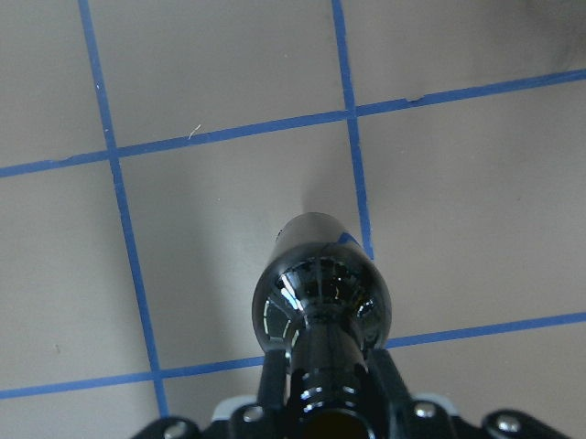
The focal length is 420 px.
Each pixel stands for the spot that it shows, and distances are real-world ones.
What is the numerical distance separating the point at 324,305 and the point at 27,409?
0.449m

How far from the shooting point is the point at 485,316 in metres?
0.434

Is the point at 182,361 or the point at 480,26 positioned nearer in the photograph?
the point at 480,26

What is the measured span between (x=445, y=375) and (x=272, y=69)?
14.17 inches

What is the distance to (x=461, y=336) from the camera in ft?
1.435

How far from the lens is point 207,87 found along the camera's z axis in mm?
414

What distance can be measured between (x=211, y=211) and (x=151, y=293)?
10.8 centimetres

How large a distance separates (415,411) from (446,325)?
35.1cm

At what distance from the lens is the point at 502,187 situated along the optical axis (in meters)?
0.416

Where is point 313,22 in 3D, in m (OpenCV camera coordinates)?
(0.014, -0.185, 0.402)

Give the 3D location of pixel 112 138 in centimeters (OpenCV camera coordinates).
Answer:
(-18.7, -7.8, 42.3)

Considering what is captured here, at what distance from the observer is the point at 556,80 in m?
0.401

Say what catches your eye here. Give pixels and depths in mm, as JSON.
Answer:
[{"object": "bottle", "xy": [321, 292], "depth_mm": 200}]

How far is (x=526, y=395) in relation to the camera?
44.3 centimetres

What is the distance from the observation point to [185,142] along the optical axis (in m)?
0.421

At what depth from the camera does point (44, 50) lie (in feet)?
1.359

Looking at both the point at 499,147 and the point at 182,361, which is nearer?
the point at 499,147
